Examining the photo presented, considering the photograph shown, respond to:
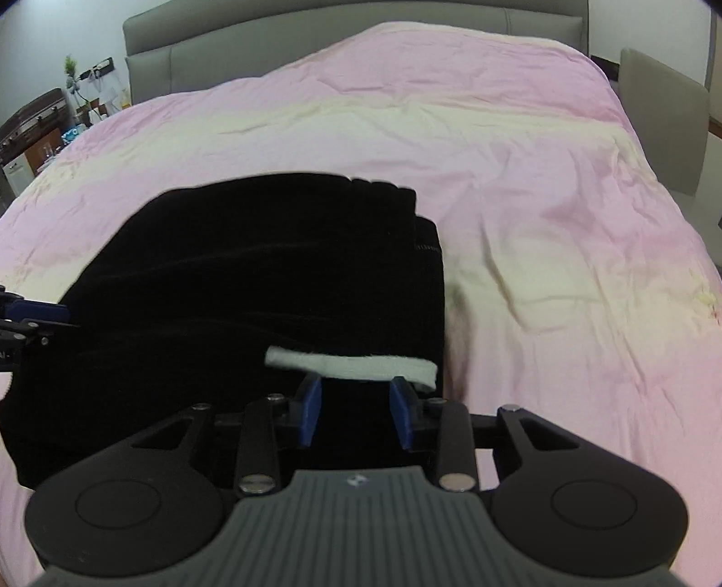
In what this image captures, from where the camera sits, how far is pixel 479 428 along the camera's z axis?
3.37 inches

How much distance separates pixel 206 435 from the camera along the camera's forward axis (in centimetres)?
7.2

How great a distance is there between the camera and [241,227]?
0.209m

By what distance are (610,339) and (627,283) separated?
3.56 inches

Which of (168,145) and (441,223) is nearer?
(441,223)

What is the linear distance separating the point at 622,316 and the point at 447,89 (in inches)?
23.82

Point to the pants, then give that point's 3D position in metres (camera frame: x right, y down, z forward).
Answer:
[248, 280], at (-0.062, -0.007, 0.180)

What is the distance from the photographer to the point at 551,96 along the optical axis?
0.580 m

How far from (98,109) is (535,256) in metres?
2.197

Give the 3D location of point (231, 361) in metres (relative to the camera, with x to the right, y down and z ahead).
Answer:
(-0.062, 0.032, 0.153)

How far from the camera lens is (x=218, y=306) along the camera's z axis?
0.178 meters

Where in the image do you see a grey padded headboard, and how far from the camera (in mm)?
(316, 39), 925 mm

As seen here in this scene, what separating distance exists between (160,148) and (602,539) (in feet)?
2.703

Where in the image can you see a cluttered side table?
(39, 134)

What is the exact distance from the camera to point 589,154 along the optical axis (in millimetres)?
415

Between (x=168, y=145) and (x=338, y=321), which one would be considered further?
(x=168, y=145)

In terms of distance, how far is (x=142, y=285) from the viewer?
19.1 cm

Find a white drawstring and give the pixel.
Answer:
[353, 364]

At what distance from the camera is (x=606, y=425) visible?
0.171m

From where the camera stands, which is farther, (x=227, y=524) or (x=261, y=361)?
(x=261, y=361)

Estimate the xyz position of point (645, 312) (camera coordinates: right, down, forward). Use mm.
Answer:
(264, 15, 233)
